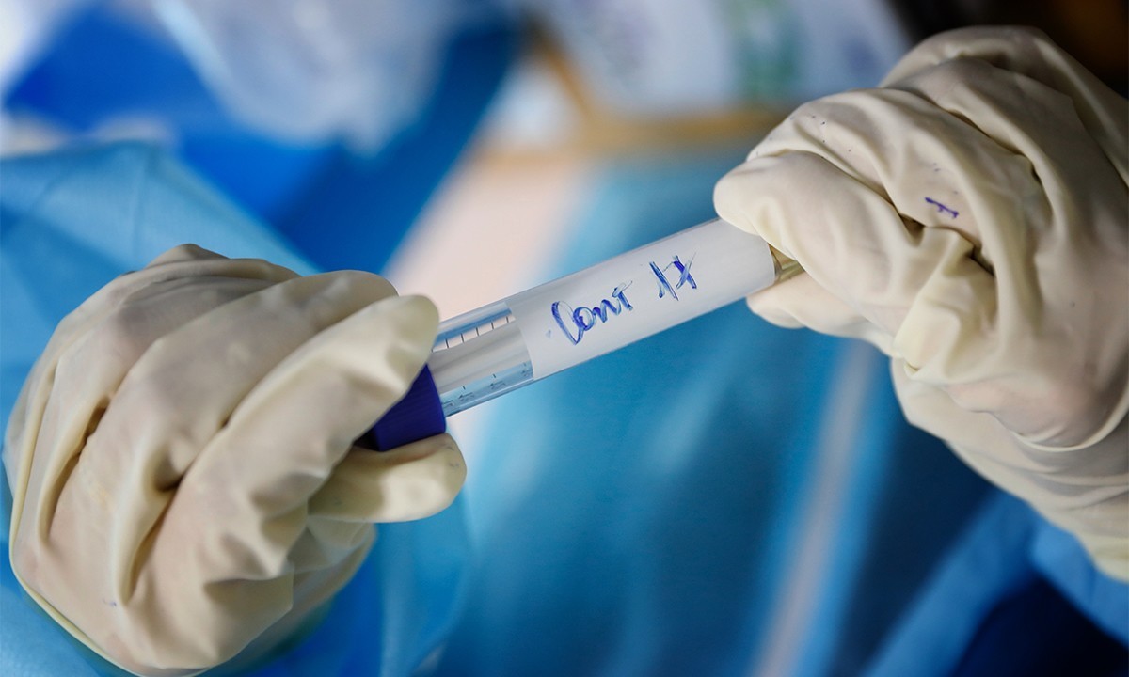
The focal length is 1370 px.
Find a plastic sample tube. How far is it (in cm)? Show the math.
Location: (580, 321)
Endpoints: (373, 429), (763, 243)
Size in pixels = √((763 - 373)² + (429 - 243)²) = 432 px
Actual size ≈ 9.7 cm
Distance from the camera = focal length · actual size / size in pixels = 1370 · 9.7 / 432 = 30.8 cm
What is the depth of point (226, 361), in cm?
27.6
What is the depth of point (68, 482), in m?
0.28
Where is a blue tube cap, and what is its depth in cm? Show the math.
Location: (408, 417)
Endpoints: (367, 448), (438, 391)
Size in pixels = √((438 - 367)² + (448 - 391)²) = 91 px
Actual size ≈ 1.9 cm
Distance from the camera = focal length · actual size / size in pixels = 1370 · 1.9 / 91 = 28.6 cm
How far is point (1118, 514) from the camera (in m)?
0.34
